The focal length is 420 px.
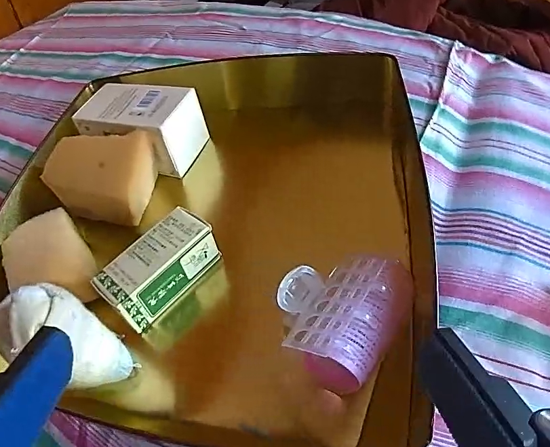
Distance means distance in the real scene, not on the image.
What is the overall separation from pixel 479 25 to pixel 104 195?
47.2 centimetres

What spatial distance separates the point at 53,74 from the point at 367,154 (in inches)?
17.47

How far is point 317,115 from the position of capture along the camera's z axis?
0.338 meters

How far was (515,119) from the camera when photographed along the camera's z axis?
0.308 meters

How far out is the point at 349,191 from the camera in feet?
0.930

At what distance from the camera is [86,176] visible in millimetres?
263

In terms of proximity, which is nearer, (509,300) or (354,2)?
(509,300)

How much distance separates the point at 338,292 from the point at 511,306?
0.356ft

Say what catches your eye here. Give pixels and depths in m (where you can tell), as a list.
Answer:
- pink hair roller (349, 323): 0.181 m
- grey knitted pouch (95, 353): 0.183 m
- gold tray (410, 153)
- green-white box (159, 268): 0.218 m
- white box (146, 116): 0.287 m

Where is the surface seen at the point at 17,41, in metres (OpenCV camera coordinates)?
(-0.486, -0.345, 0.628)

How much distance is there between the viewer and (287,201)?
28.7 centimetres

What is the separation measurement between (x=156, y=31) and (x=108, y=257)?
36.6cm

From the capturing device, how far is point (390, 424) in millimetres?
187

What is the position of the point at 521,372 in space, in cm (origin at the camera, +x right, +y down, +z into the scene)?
(13.5, 8.1, 18.8)

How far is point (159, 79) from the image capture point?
1.101 feet

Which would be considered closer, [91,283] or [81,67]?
[91,283]

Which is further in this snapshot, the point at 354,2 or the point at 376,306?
the point at 354,2

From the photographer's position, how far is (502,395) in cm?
7.6
